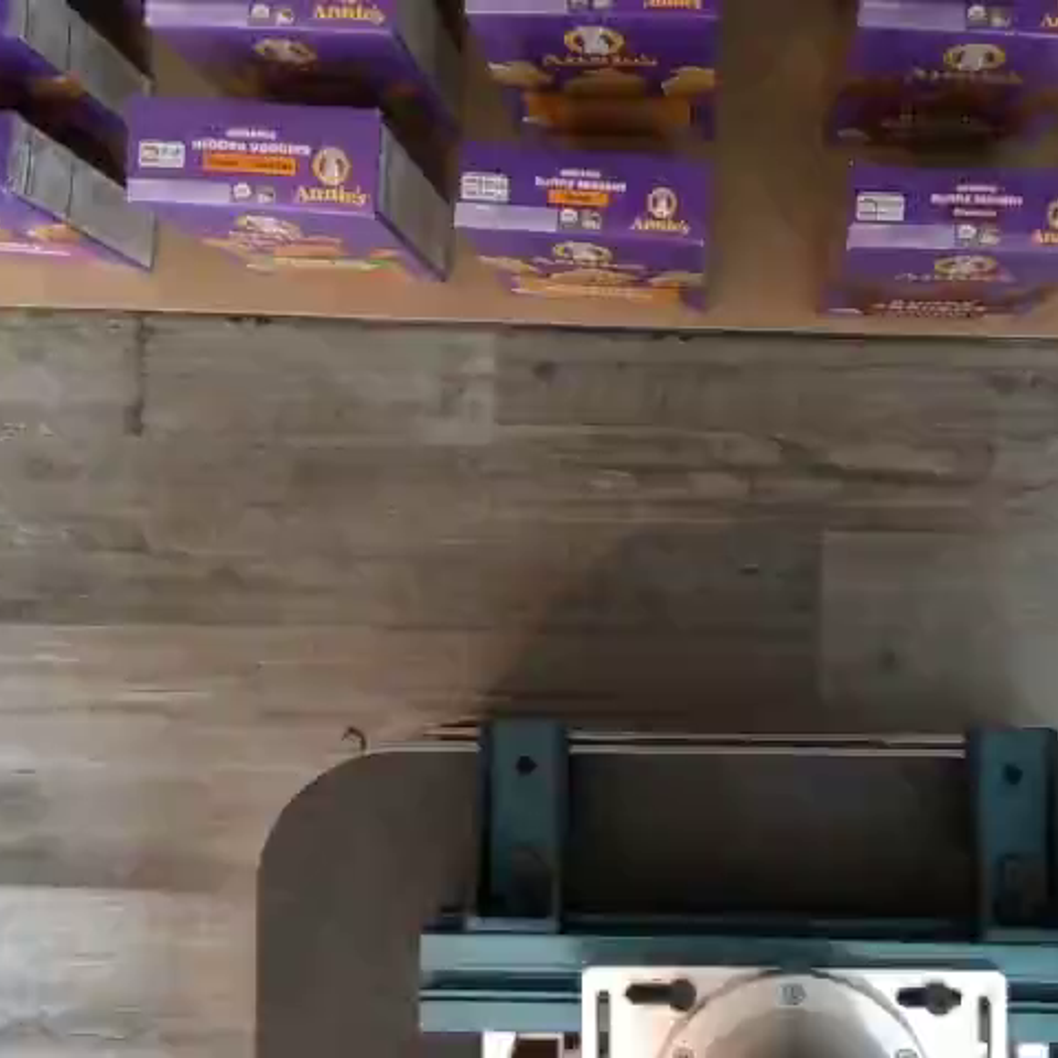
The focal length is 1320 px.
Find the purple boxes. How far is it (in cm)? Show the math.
Pixel: (587, 221)
Endpoints: (457, 211), (706, 231)
Size in the image = √((706 − 457)² + (231 − 211)²) = 250 px
Actual size ≈ 13.7 cm
Distance = focal length × actual size ÷ size in the image = 1320 × 13.7 ÷ 250 = 72.3 cm
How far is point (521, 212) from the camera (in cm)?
72.9
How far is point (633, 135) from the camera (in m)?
0.92
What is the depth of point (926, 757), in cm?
67.1
